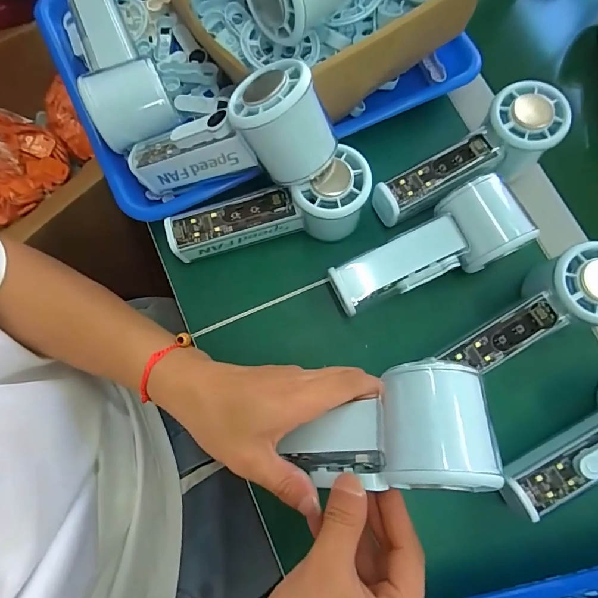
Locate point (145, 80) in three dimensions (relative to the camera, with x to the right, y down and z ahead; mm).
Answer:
(-116, -164, 299)

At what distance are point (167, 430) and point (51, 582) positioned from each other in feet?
0.515

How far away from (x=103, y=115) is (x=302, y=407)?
0.866 feet

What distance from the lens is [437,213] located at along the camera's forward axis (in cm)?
30.7

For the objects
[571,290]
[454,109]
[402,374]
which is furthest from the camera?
[454,109]

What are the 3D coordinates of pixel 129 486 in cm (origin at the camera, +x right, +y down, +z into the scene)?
(-13.8, 15.3, 32.5)

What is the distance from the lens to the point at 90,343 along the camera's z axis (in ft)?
0.882

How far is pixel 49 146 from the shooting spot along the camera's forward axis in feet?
2.093

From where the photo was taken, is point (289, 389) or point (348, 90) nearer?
point (289, 389)

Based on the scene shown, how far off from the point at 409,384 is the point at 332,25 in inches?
10.24

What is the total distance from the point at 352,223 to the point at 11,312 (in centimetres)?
25.3

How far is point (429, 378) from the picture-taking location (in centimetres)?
20.1

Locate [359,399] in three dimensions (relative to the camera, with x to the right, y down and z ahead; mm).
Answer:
(36, 60, 238)

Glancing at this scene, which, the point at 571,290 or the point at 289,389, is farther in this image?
the point at 571,290

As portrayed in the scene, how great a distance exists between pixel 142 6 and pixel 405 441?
1.406 feet

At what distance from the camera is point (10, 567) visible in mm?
203

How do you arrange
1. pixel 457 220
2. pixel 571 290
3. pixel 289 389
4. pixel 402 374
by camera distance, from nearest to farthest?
pixel 402 374, pixel 289 389, pixel 571 290, pixel 457 220

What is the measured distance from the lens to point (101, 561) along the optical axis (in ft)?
0.965

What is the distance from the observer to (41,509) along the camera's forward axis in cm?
22.6

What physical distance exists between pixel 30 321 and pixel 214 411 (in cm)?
14.7

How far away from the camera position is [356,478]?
21.9cm

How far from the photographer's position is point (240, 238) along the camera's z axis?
309 mm
